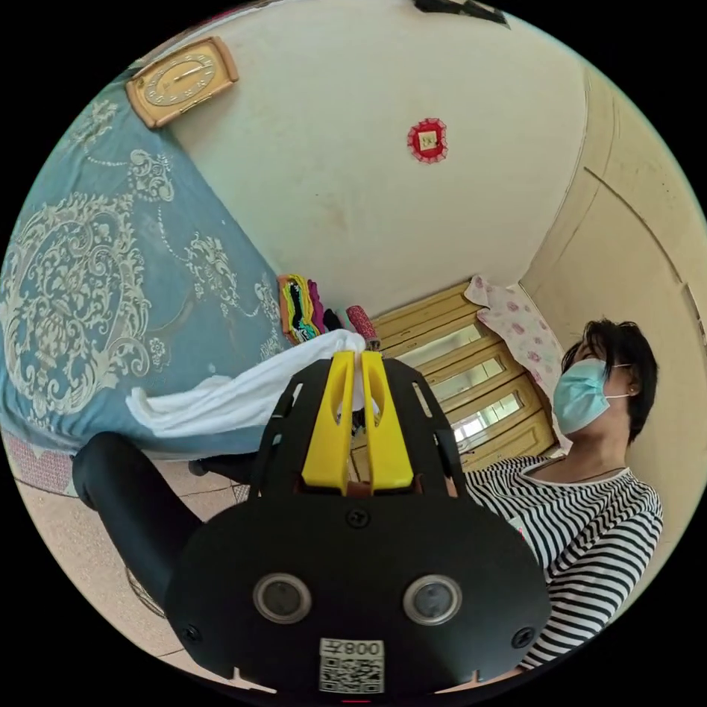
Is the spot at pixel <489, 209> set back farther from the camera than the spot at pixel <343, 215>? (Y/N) Y
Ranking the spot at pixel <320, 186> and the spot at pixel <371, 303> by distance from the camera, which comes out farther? the spot at pixel <371, 303>
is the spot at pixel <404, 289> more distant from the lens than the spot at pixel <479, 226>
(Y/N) Y
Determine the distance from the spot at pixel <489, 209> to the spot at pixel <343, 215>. 1.39 m
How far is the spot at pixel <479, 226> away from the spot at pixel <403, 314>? 1.27 m
